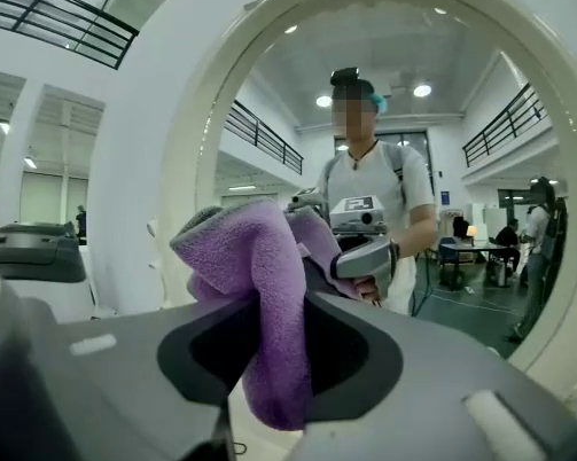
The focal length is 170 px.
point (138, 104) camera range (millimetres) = 251
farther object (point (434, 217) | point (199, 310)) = point (434, 217)
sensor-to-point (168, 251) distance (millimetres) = 200
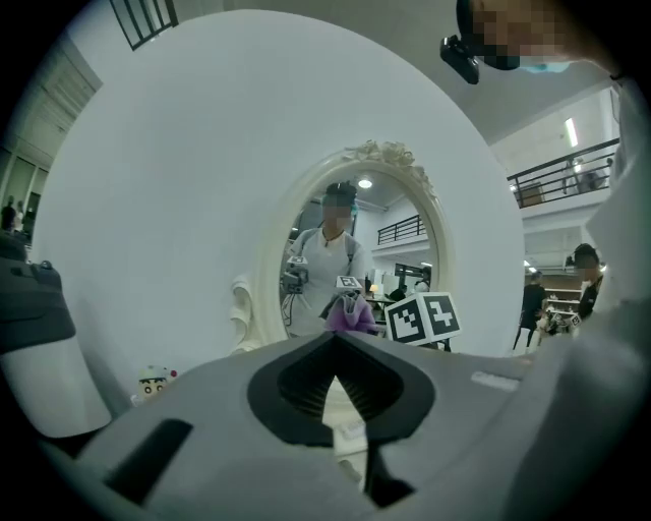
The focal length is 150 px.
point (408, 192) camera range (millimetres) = 414
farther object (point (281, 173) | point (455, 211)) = point (455, 211)
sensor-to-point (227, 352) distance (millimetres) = 256
